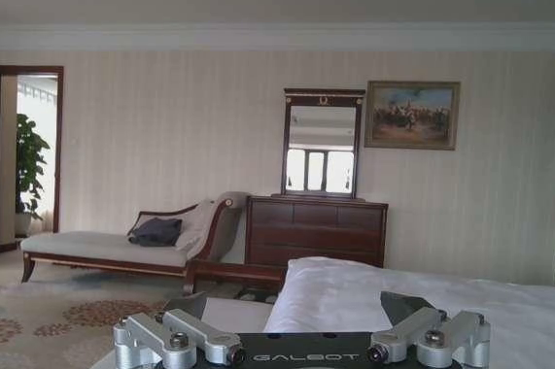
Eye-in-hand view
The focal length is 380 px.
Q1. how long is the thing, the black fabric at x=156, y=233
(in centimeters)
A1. Estimated 44.8 centimeters.

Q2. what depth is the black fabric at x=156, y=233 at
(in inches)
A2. It's roughly 130.0 inches from the lens.

